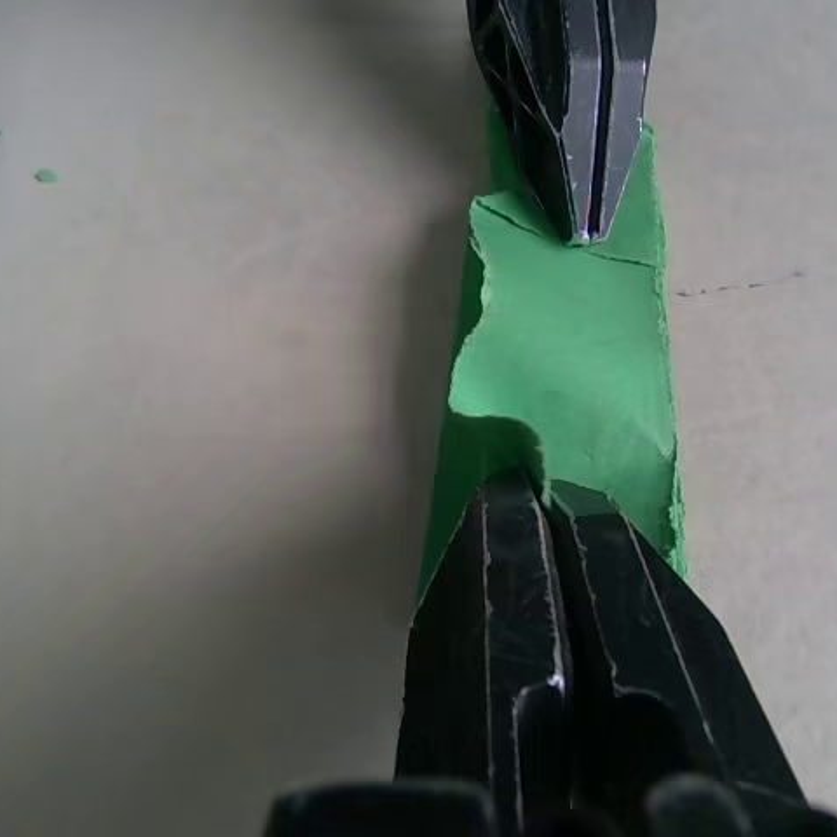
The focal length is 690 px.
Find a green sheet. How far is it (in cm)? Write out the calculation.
Location: (562, 370)
Edges: (453, 358), (668, 350)
Size in pixels = √((668 − 453)² + (358 − 350)²) = 215 px
Real size ≈ 3.8 cm
Depth = focal length × real size ÷ size in pixels = 690 × 3.8 ÷ 215 = 12.2 cm
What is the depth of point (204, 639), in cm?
8.7
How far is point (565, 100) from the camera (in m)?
0.117
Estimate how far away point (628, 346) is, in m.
0.117
